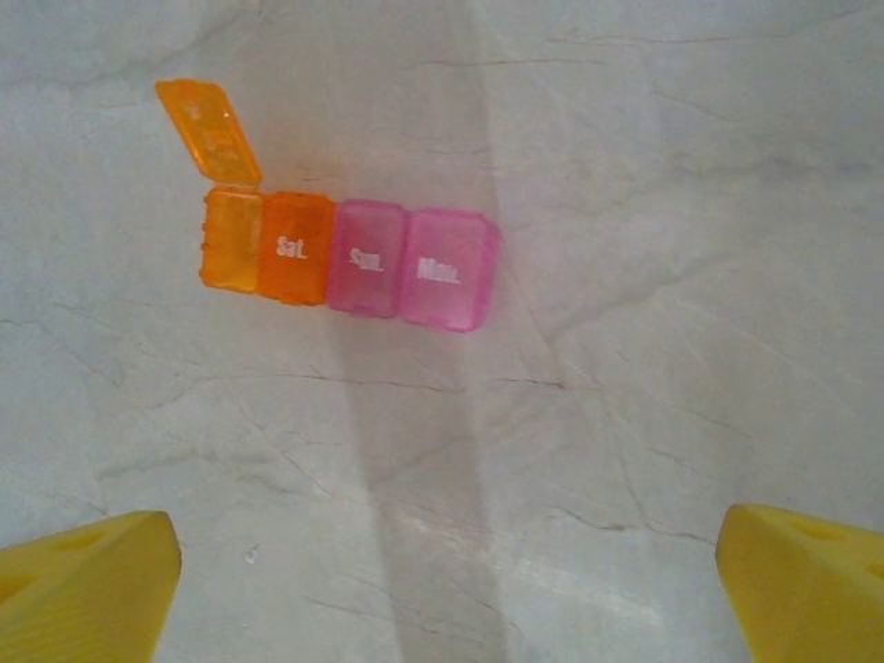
how far should the hand go to the side and up or down to be in front of the pink box located at (452, 245)
(Unit: cm) Return JSON. Positive means right and up.
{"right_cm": 0.3, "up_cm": 2.0}
how much further does the gripper need to advance to be level with the pink box located at (452, 245)
(Unit: cm) Return JSON.
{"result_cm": 10.4}
